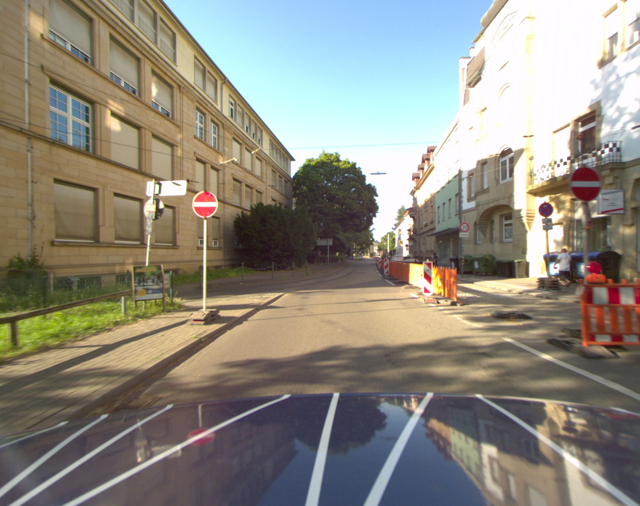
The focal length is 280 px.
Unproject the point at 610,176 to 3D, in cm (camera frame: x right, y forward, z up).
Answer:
(1163, 1038, 306)

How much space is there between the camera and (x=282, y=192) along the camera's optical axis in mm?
38960

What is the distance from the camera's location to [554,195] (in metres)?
13.6

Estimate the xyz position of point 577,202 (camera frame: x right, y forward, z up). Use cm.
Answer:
(420, 424, 82)

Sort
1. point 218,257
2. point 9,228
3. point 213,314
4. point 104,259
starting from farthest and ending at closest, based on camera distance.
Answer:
point 218,257 → point 104,259 → point 9,228 → point 213,314

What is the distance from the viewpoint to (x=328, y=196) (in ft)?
123

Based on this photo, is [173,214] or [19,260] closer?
[19,260]

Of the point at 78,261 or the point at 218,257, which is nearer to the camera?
the point at 78,261

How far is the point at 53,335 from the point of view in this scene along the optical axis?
5.43 metres

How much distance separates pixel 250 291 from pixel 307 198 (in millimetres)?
26631

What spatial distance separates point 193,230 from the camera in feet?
66.3

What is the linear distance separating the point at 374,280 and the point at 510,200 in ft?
33.4

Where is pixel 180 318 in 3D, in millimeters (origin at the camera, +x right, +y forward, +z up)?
(-3624, 7493, -1706)

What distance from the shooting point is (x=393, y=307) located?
9479 mm

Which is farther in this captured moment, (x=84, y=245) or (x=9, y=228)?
(x=84, y=245)

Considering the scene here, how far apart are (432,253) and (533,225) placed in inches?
778

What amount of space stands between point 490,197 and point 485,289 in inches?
286

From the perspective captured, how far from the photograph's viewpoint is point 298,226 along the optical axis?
25.2m

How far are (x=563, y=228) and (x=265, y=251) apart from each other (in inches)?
788

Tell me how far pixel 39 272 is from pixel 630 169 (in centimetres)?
2312

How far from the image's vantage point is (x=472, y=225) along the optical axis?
21.0 m

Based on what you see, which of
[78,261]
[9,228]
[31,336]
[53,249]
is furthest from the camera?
[78,261]

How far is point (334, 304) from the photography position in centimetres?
1055
